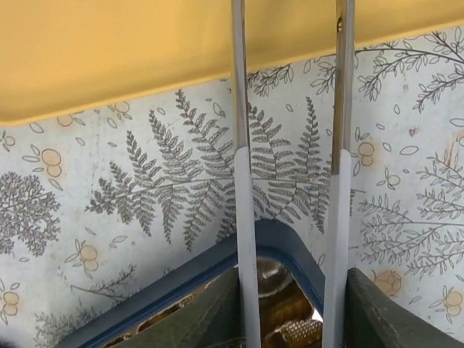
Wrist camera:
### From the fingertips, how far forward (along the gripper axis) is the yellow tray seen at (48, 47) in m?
0.140 m.

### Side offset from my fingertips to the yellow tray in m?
Left 0.133 m.

